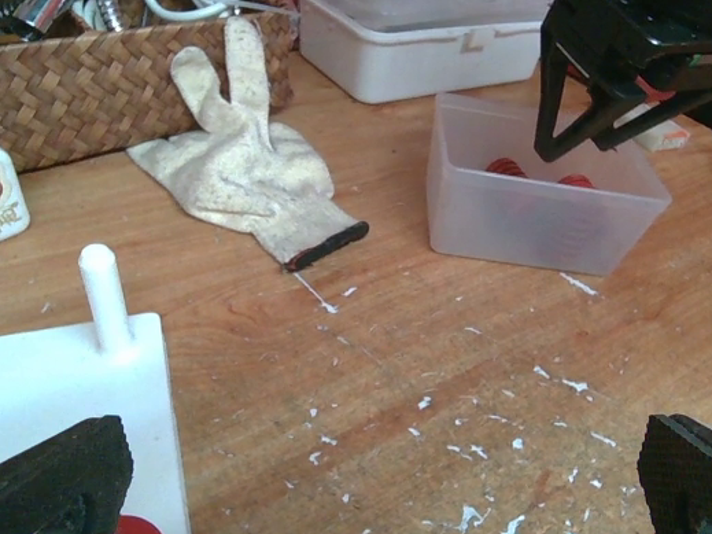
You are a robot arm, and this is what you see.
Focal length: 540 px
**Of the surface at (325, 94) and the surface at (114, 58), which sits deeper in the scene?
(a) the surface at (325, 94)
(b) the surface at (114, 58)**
(a)

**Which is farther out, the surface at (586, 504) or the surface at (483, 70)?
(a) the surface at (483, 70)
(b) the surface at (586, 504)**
(a)

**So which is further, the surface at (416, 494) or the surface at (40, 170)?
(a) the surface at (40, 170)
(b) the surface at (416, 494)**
(a)

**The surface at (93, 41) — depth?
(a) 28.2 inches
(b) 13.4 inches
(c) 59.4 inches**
(b)

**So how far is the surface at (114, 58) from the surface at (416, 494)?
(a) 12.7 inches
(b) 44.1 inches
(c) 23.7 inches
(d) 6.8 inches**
(a)

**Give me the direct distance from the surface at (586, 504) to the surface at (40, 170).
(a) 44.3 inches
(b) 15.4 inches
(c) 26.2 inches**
(b)

